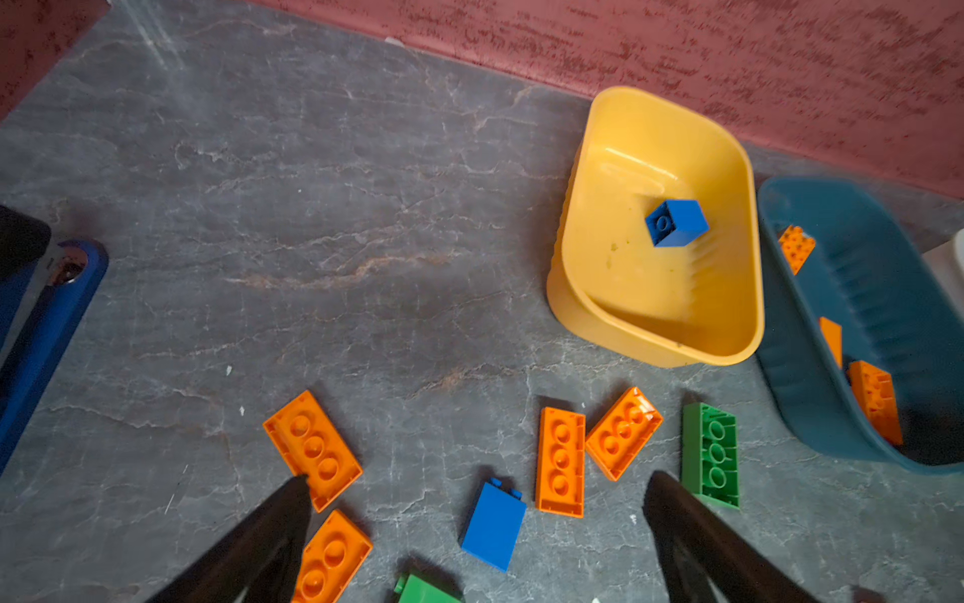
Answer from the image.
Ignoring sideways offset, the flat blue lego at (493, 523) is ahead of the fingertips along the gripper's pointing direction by 7 cm.
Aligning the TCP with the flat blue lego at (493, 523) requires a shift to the right.
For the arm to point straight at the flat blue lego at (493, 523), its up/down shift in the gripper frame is 13 cm down.
